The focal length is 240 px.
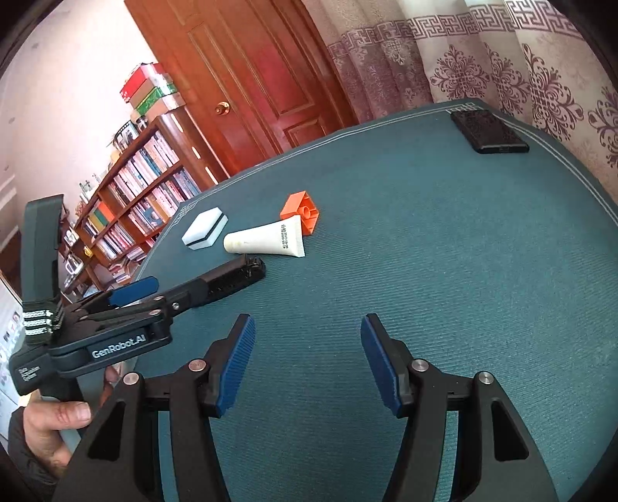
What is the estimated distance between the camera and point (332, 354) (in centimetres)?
13.9

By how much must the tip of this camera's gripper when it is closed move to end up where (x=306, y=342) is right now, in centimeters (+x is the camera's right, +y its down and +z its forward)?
(0.0, 2.0, 2.4)

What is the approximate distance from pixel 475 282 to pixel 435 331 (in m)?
0.043

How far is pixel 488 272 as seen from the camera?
0.394 feet

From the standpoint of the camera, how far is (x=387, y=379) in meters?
0.074

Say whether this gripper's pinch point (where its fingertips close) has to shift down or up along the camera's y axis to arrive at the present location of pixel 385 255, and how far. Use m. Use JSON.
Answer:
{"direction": "up", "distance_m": 0.038}

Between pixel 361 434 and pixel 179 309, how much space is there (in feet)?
0.454

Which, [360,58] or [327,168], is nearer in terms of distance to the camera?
[327,168]

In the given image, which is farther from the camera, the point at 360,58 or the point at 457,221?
the point at 360,58

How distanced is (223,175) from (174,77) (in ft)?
2.114

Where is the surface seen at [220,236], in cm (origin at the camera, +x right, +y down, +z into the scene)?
(-12.1, -3.1, 32.2)

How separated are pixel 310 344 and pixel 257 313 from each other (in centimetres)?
5.9

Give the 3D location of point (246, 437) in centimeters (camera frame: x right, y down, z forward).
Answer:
(-3.8, 11.7, 11.9)

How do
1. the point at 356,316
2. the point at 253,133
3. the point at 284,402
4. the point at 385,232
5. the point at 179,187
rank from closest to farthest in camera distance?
the point at 284,402
the point at 356,316
the point at 385,232
the point at 253,133
the point at 179,187

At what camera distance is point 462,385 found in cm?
6.3

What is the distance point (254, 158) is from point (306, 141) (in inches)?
11.28

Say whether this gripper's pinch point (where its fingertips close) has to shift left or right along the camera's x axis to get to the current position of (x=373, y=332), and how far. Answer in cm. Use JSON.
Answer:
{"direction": "right", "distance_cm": 2.9}

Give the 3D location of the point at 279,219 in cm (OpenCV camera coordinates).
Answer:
(-3.1, -4.5, 27.7)

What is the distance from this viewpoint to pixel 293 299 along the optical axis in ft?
0.605

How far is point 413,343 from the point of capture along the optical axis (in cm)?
11.9

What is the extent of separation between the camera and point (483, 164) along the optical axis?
0.184 metres

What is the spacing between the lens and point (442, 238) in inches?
6.14

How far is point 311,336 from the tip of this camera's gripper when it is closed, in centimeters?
3.0

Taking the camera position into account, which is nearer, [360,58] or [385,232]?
[385,232]

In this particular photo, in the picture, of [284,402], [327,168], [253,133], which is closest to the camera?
[284,402]

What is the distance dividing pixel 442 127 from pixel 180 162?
1.078m

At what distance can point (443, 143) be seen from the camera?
0.243 m
